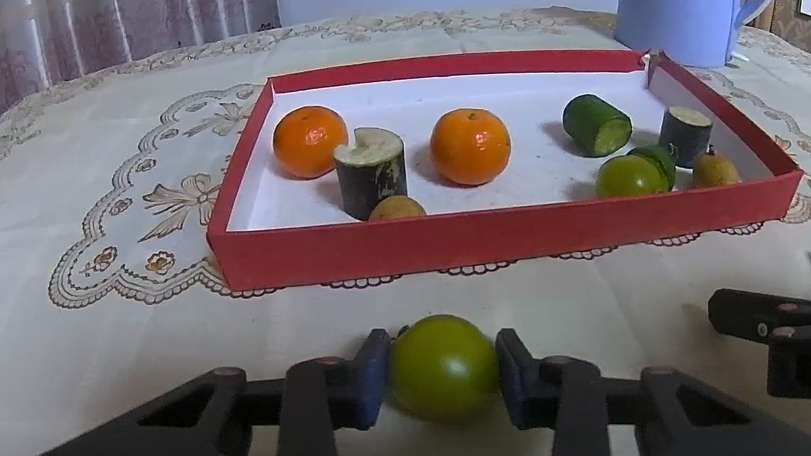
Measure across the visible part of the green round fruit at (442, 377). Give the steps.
Physical span: about 3.3 cm
Edge pixels: (442, 422), (444, 314)
Apparent span = sqrt((444 - 442)^2 + (422 - 314)^2) = 108 px
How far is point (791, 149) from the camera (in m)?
0.305
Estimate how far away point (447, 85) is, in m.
0.338
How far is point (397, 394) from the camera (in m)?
0.135
